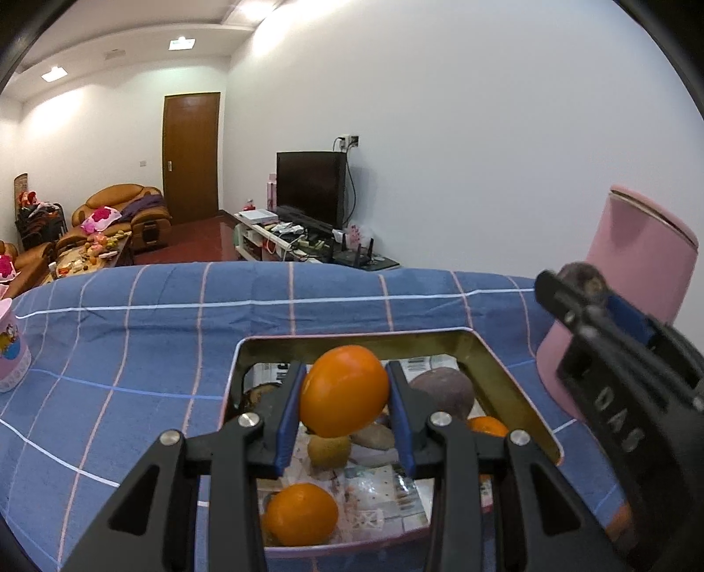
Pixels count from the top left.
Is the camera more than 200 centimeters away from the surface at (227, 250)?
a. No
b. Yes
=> b
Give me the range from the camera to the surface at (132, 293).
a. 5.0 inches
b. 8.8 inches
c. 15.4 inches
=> b
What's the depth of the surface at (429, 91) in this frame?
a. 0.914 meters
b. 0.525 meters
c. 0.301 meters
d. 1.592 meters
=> a
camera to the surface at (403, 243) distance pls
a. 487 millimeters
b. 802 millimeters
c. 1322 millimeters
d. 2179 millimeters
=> c
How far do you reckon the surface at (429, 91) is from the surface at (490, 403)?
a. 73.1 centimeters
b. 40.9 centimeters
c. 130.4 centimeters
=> c
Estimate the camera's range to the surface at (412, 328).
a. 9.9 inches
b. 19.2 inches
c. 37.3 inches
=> a
